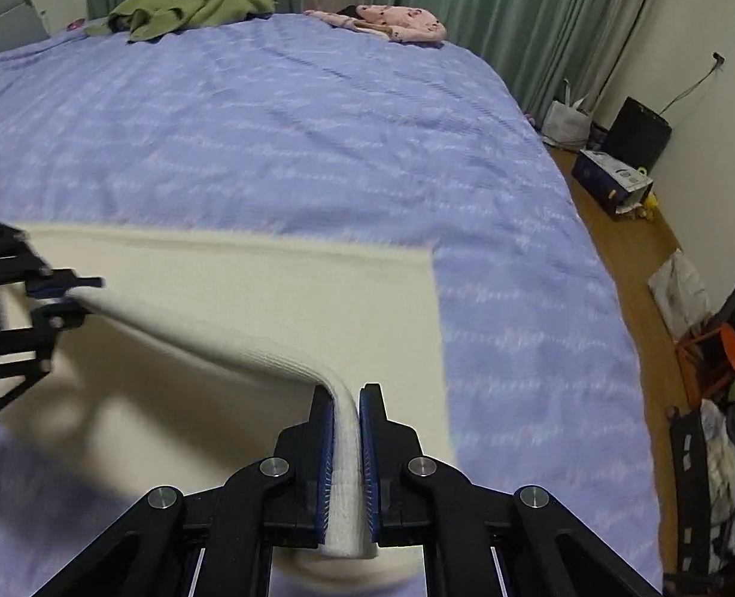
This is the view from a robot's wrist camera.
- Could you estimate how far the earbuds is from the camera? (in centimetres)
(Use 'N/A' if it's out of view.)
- N/A
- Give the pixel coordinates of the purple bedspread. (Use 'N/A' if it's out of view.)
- x=280, y=122
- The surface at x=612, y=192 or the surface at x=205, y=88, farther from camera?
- The surface at x=612, y=192, by depth.
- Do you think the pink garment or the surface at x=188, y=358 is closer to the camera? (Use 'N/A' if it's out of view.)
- I'd say the surface at x=188, y=358.
